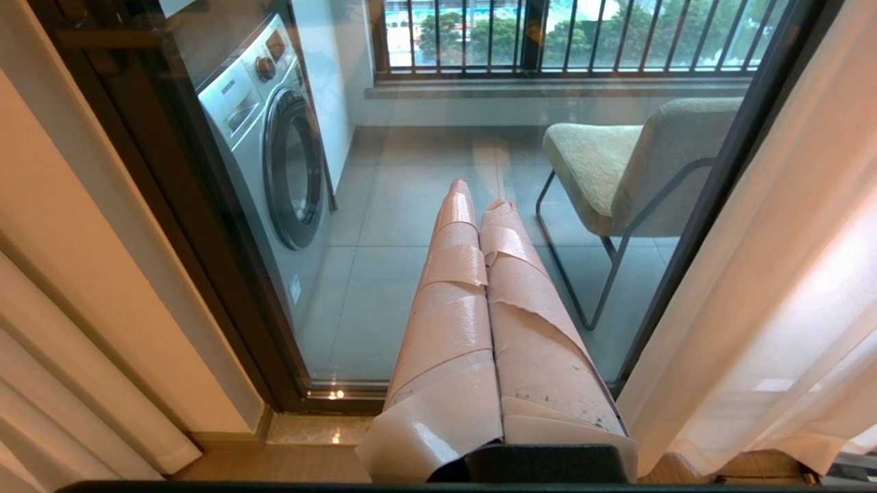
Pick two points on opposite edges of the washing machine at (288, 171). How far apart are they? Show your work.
Real size ~ 17.6 cm
Edges: (235, 192), (324, 158)
Apparent size = sqrt((324 - 235)**2 + (192 - 158)**2) = 95 px
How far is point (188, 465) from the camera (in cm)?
125.7
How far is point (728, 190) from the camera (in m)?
0.75
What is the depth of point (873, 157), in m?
0.50
